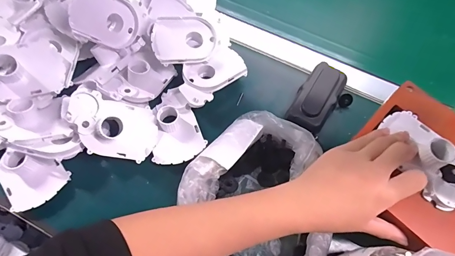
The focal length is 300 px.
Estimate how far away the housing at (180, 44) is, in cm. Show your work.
Edges: (150, 40), (217, 40)
Real size ~ 9.2 cm
Apparent size = 217 - 150 = 67 px
Distance = focal length * real size / apparent size = 300 * 9.2 / 67 = 41.2 cm
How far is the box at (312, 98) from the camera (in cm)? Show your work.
Edges: (334, 68), (300, 126)
Real size ~ 9.4 cm
Apparent size = sqrt((334 - 300)**2 + (126 - 68)**2) = 67 px
Distance = focal length * real size / apparent size = 300 * 9.4 / 67 = 42.1 cm
